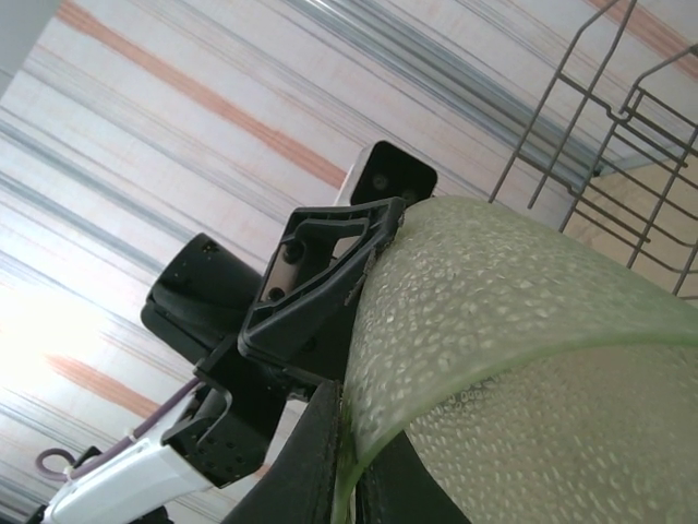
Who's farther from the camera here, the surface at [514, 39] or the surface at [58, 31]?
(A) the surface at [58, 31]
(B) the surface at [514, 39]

(A) the surface at [58, 31]

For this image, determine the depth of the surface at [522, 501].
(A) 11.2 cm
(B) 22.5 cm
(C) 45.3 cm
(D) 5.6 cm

(A) 11.2 cm

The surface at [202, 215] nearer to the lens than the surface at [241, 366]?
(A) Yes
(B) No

(B) No

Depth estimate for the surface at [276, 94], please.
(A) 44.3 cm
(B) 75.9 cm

(B) 75.9 cm

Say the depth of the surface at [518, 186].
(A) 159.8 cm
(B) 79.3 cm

(B) 79.3 cm

